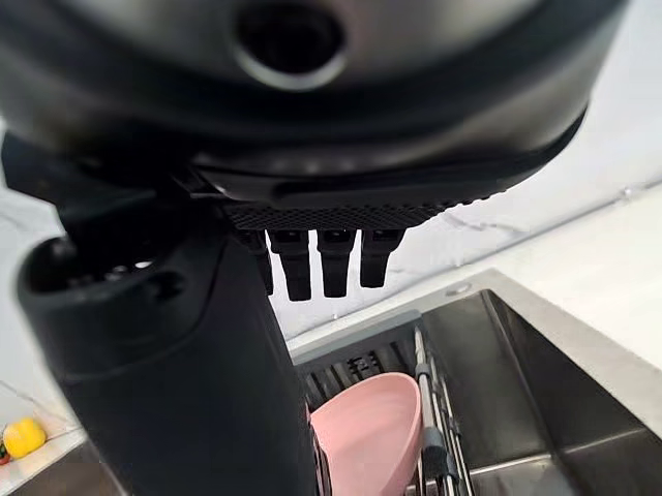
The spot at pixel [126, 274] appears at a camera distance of 50 mm.
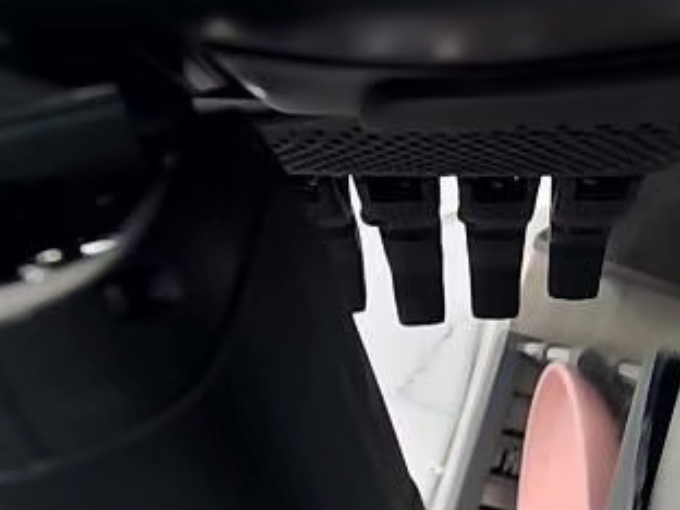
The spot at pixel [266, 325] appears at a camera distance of 57 mm.
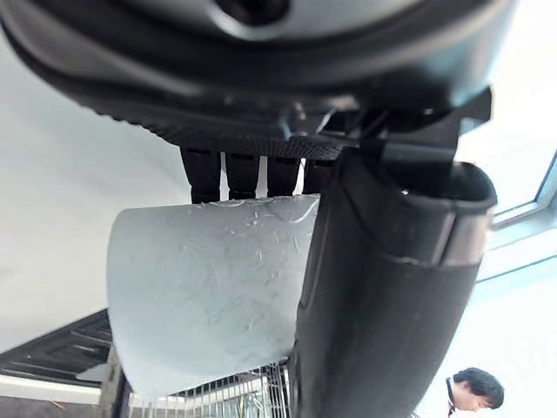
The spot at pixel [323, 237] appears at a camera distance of 61 mm.
